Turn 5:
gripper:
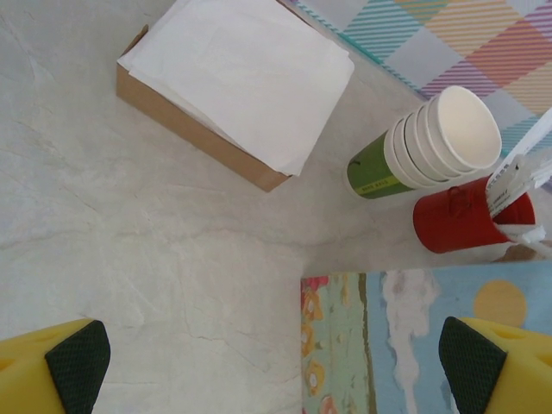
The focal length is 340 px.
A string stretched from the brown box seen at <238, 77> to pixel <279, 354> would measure 307 mm.
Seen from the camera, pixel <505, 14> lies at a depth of 457 mm.
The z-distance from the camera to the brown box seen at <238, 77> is 365 mm.
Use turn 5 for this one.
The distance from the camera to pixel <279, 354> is 376 mm.
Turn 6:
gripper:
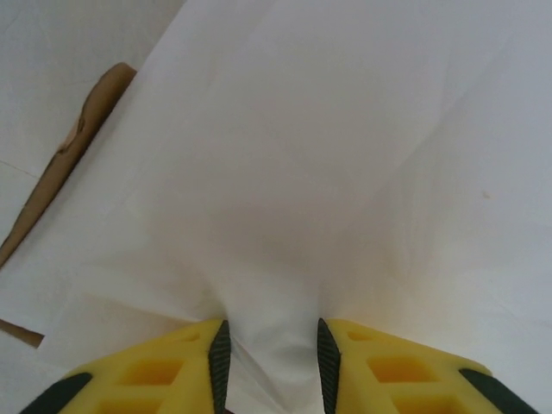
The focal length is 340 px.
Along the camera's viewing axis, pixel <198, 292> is 102 mm out.
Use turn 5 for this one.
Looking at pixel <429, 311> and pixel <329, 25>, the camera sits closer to pixel <429, 311>.
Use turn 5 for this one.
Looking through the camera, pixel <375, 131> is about 519 mm away.
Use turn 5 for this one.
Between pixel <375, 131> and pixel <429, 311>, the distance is 352 mm.
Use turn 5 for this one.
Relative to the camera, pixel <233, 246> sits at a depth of 383 mm.
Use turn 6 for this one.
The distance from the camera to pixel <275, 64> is 101 mm.
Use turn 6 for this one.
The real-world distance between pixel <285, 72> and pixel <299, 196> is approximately 37 mm.
